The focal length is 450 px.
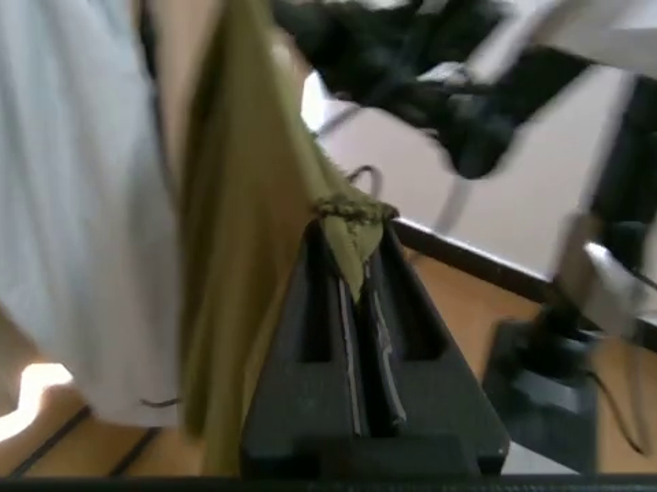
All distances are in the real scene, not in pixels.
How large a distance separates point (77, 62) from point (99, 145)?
0.259ft

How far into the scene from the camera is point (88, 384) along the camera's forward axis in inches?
28.45

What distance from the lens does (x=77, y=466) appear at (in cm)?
91.1

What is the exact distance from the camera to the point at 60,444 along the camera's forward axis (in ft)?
3.08

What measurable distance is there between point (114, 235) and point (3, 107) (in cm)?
16.3

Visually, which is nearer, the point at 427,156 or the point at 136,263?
the point at 136,263

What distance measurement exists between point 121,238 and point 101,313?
0.542 feet

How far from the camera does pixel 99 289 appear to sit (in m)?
0.57

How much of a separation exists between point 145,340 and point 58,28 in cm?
40.1

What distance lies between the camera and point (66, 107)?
0.42 metres

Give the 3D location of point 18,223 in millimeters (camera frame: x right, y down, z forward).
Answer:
(-359, -26, 501)

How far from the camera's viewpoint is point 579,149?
1.29m

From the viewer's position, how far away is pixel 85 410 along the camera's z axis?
3.272 feet

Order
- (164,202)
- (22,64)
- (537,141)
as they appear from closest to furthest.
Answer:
(22,64) < (164,202) < (537,141)

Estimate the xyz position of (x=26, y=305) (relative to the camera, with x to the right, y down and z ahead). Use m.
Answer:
(-0.411, 0.081, 0.590)

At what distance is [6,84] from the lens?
0.40 m

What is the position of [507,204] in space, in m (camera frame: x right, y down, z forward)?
(0.579, -0.137, 1.477)

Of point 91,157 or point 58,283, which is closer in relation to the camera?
point 91,157

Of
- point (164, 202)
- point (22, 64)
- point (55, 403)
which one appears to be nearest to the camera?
point (22, 64)

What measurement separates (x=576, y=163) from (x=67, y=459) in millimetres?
1499

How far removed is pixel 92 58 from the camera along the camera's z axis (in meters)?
0.39

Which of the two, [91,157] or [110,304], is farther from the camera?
[110,304]

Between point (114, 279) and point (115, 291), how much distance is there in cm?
2.3
